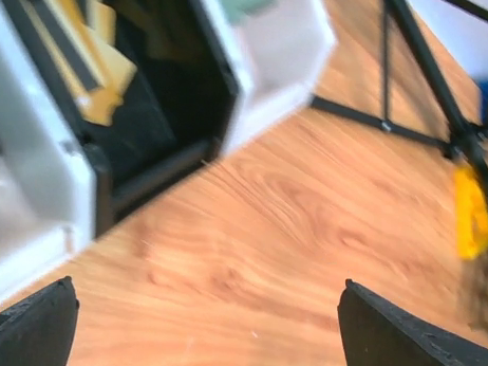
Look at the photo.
Left or right: where is the white bin near [33, 146] relative to the jaws? Answer in a sentence.
To line up with the white bin near [33, 146], the gripper must shift left.

What forward distance along the tool axis separates the fingertips from the white bin near [33, 146], in cm? Answer in a sentence.
Depth-wise, along the approach, the white bin near [33, 146] lies in front of the fingers by 10.2 cm.

